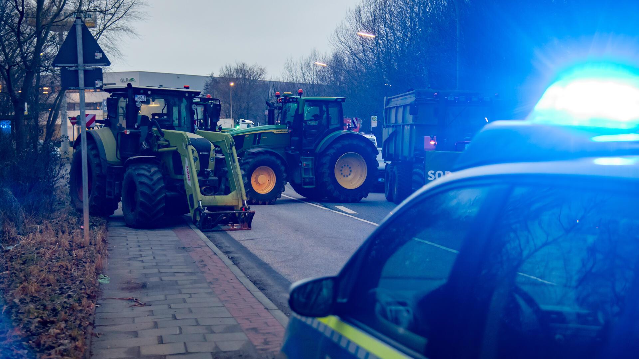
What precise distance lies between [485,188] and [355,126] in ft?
58.6

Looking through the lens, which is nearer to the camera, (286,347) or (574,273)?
(574,273)

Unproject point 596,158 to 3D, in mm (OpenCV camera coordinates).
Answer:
(701, -53, 1572)

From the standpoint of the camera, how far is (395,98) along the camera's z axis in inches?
705

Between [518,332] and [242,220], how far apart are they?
9.97 m

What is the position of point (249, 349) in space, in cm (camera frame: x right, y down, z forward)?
(-54, 131, 479)

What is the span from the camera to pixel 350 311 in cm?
226

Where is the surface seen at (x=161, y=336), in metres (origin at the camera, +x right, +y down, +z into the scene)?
(-1.27, 1.27, 5.03)

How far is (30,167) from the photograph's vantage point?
35.3ft

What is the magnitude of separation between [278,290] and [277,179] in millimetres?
9125

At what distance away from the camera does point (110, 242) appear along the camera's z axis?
9.57 meters

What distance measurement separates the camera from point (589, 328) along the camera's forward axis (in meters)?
1.48

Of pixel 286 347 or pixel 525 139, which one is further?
pixel 286 347

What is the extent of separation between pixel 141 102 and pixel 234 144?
85.8 inches

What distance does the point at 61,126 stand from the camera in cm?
4475

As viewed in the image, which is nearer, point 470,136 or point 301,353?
point 301,353

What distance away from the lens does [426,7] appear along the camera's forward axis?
1160 inches

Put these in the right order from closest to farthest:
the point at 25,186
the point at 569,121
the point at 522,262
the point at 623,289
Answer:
the point at 623,289 < the point at 522,262 < the point at 569,121 < the point at 25,186

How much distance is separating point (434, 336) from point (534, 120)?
33.3 inches

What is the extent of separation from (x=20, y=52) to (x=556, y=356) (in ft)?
74.3

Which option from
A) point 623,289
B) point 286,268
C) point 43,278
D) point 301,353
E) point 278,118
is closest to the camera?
point 623,289

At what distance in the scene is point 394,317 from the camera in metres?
2.05

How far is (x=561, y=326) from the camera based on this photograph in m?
1.55
